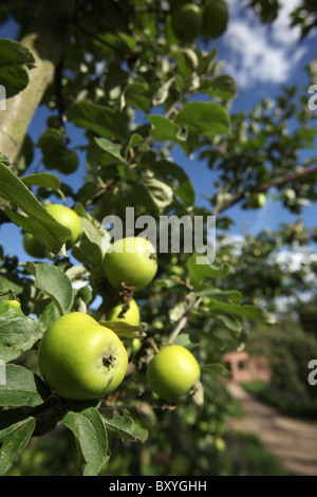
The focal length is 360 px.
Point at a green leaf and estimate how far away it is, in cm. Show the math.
Pixel: (89, 437)
Endpoints: (81, 410), (97, 474)
Span in pixels = √((97 − 81)² + (474 − 410)²) = 66 px
Actual span ≈ 4.6 cm
Distance from the camera = focal length × actual span ÷ span in pixels = 360 × 4.6 ÷ 66 = 25.1 cm
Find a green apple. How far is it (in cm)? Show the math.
Pixel: (81, 357)
Endpoints: (45, 332), (118, 384)
Span in pixels = √((118 − 45)² + (384 − 332)²) = 90 px
Actual span ≈ 6.4 cm
Distance from the camera = focal length × actual span ÷ span in pixels = 360 × 6.4 ÷ 90 = 25.6 cm
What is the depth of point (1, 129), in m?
0.348
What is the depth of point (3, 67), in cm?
32.1
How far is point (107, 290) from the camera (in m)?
0.356
